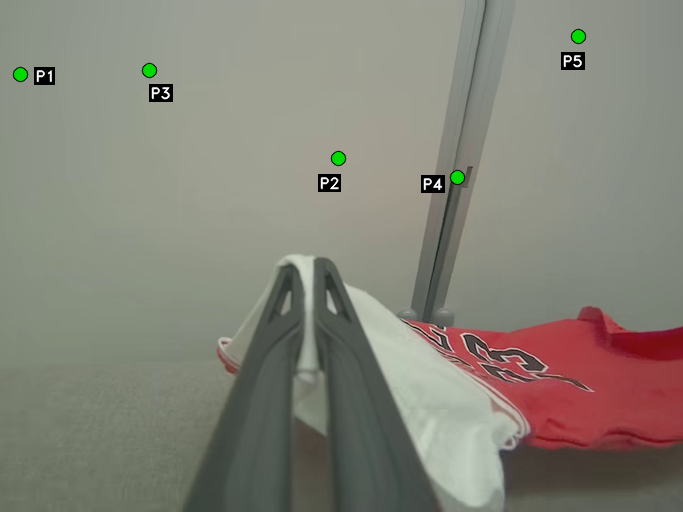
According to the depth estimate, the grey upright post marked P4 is 55.8 cm from the camera.
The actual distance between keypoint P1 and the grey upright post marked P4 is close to 63.0 cm.
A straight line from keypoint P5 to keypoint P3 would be 59.0 cm long.
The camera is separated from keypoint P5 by 48.9 cm.
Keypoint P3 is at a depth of 43.0 cm.
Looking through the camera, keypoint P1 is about 40.7 cm away.
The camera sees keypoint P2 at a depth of 51.3 cm.
